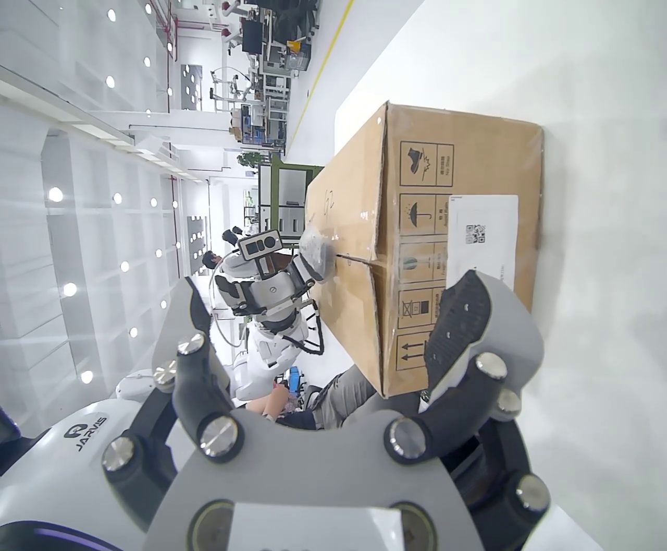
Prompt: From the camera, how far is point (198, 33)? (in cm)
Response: 546.4 cm

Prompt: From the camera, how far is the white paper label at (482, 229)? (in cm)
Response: 21.0 cm

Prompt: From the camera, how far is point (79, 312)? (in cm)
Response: 411.1 cm

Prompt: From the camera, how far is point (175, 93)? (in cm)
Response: 586.0 cm

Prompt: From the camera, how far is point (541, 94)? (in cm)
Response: 21.2 cm

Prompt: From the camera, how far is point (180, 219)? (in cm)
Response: 650.7 cm

